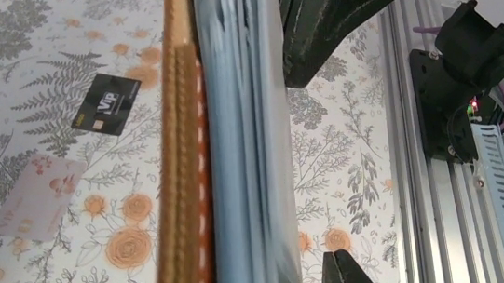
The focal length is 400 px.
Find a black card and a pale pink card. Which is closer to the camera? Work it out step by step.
Black card: at (103, 114), depth ≈ 45.0 cm
Pale pink card: at (29, 216), depth ≈ 36.6 cm
Comparison: 36.6 < 45.0
Answer: pale pink card
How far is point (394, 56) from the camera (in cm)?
62.2
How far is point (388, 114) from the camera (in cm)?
54.3
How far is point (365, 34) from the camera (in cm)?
64.0
